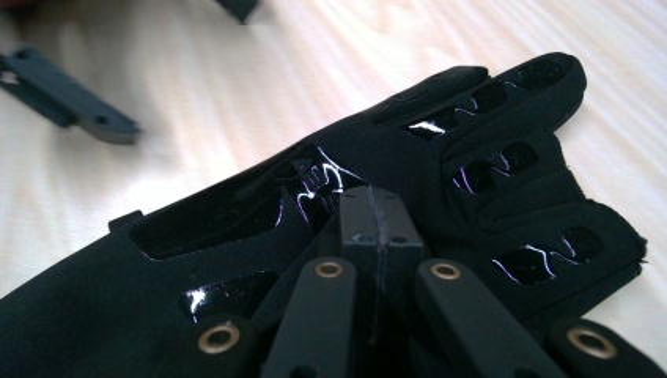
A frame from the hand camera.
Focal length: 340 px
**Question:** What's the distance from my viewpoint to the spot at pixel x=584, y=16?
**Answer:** 0.167 metres.

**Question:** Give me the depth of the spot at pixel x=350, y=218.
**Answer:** 0.083 metres.

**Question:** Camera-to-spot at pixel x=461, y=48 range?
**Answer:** 0.160 metres.

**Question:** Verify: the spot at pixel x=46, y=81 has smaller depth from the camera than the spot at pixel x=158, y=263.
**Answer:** Nope.

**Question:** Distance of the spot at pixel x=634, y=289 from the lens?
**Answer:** 0.098 metres.

